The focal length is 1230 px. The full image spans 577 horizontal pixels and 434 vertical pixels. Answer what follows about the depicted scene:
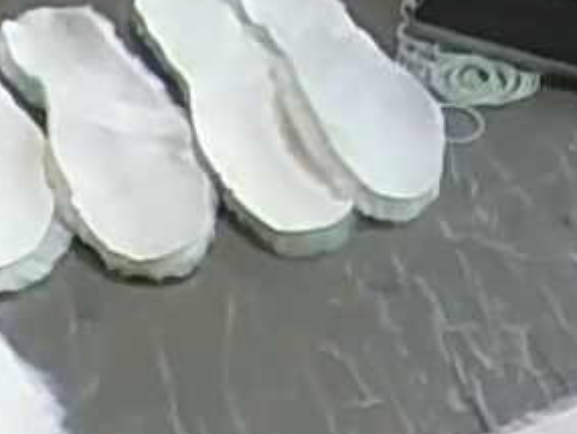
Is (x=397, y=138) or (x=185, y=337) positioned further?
(x=397, y=138)

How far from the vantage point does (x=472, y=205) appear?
2.392 feet

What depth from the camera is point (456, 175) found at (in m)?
0.74

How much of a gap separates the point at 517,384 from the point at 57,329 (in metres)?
0.24

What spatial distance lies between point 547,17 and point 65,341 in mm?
416

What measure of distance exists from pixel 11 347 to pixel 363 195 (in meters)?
0.21

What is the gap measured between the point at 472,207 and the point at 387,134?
67 mm

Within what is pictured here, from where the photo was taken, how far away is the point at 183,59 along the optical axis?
81.0 centimetres

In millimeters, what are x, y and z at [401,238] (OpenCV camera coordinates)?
(65, 12, 706)

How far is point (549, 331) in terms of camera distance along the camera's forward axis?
2.172 feet

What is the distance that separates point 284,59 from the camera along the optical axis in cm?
78.3

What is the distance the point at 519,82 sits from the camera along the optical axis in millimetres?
808

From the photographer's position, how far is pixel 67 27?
82.7 cm

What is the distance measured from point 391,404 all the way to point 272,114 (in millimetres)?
217

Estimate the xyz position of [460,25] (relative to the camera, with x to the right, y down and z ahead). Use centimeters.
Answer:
(11.7, -13.0, 83.9)

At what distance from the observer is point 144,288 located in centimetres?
67.2

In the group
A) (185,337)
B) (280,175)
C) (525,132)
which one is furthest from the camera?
(525,132)

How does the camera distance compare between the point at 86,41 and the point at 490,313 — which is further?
the point at 86,41

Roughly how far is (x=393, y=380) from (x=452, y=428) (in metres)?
0.04

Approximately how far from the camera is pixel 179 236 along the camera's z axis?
0.68m

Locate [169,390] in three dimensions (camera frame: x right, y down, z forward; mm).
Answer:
(-60, 87, 614)

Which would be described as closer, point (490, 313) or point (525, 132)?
point (490, 313)

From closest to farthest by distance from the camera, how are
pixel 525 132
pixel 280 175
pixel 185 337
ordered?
pixel 185 337
pixel 280 175
pixel 525 132
